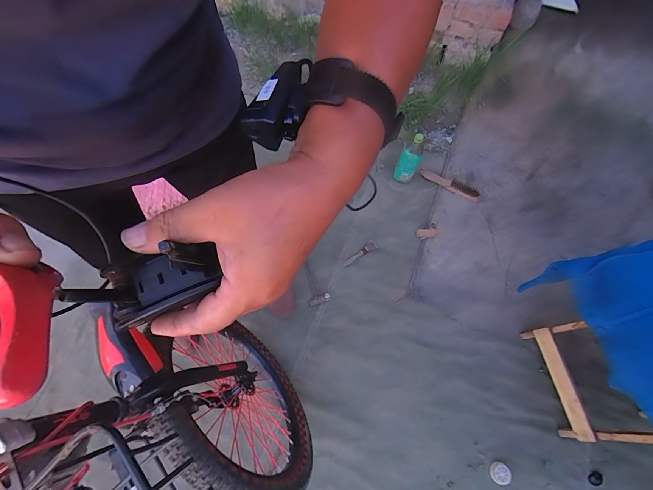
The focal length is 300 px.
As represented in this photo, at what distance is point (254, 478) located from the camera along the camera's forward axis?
0.519 m

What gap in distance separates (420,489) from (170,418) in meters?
0.701

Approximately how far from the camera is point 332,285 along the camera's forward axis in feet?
3.468

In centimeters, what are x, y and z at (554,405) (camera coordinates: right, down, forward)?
(64.8, 45.6, 85.5)

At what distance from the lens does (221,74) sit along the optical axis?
15.77 inches

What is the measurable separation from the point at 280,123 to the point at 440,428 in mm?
947

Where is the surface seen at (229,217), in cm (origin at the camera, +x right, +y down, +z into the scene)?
(-5.6, -1.6, 17.2)

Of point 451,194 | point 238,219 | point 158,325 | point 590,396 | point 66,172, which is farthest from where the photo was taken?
point 451,194

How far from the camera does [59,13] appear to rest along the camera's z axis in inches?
6.22

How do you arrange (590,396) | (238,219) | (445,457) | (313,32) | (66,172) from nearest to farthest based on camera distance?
(238,219)
(66,172)
(445,457)
(590,396)
(313,32)

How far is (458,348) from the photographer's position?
951 mm

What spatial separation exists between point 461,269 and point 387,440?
0.599 m

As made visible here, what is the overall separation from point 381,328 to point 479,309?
335 millimetres

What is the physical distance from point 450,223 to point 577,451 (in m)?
0.758

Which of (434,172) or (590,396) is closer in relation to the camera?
(590,396)

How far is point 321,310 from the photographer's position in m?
1.014

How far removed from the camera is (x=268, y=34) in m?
1.637

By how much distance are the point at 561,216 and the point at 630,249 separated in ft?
1.890

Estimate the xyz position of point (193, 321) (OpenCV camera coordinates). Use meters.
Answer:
(-0.086, 0.049, 0.194)

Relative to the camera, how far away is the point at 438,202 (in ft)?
3.973

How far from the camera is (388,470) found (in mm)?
822

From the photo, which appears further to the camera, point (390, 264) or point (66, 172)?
point (390, 264)
